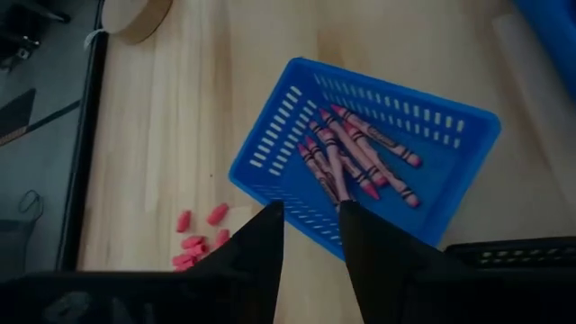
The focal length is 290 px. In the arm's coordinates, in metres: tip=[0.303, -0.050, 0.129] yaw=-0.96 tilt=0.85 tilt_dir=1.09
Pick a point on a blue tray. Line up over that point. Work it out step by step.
Blue tray: pixel (361, 154)
Where the gripper would land: (386, 247)
Offset right in the picture ≈ -0.008 m
Offset up in the picture ≈ 0.071 m
Picture right, in the arm's axes = (cos(yaw), sin(yaw)) = (cos(-0.96), sin(-0.96)) = (0.574, -0.819)
Picture up, in the arm's axes = (-sin(yaw), cos(yaw)) = (0.819, 0.574)
Move = offset right × picture right + offset up × picture up = -0.008 × (0.574, -0.819) + 0.071 × (0.819, 0.574) = (0.054, 0.047) m
Goal = tip + move = (0.303, -0.050) + (0.054, 0.047) = (0.357, -0.003) m
Distance to move = √(0.054² + 0.047²) = 0.072 m
Lined up already (within 0.02 m)? 0.072 ≥ 0.02, so no
